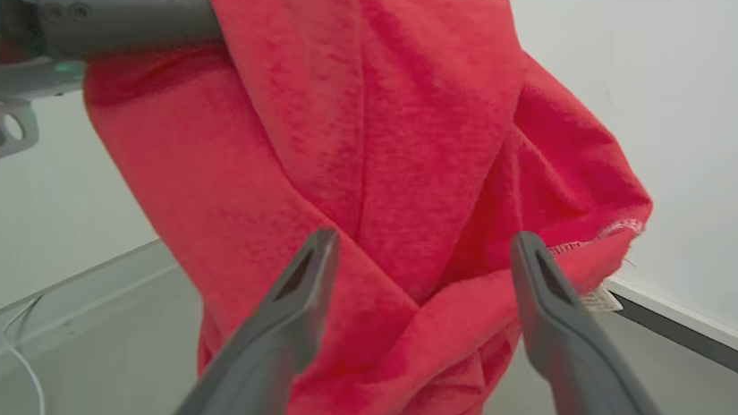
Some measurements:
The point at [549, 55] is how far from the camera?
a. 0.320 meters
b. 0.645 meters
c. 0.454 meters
b
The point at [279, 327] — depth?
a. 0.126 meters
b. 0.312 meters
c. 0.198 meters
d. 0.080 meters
d
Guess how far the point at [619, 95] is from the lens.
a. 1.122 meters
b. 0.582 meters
b
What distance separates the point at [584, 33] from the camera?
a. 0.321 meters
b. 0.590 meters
b
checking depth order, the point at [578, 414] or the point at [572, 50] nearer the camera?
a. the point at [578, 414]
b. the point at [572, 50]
a
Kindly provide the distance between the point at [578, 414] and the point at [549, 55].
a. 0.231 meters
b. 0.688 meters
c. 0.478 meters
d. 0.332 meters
b
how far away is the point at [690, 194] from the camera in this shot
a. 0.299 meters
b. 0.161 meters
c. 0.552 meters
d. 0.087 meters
c
